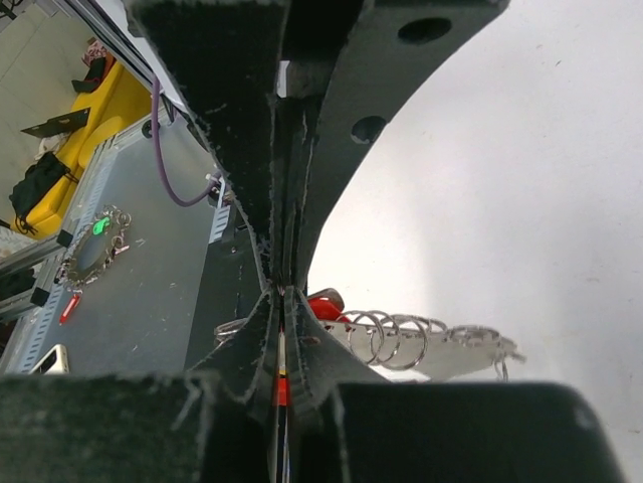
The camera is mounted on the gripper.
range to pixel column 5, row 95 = 249.7 centimetres
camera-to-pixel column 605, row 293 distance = 30.3 centimetres
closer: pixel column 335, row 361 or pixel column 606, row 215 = pixel column 335, row 361
